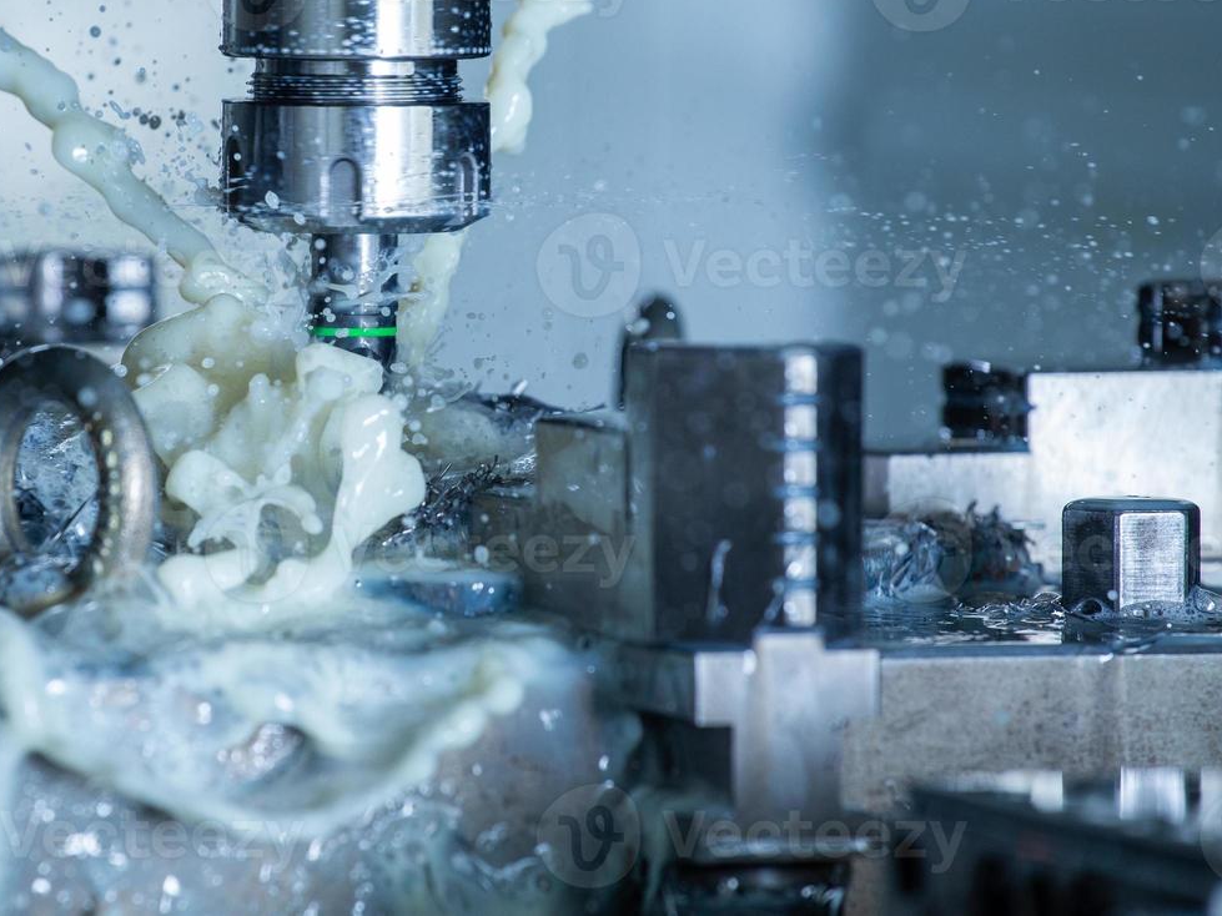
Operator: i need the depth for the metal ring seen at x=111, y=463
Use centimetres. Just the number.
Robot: 59.1
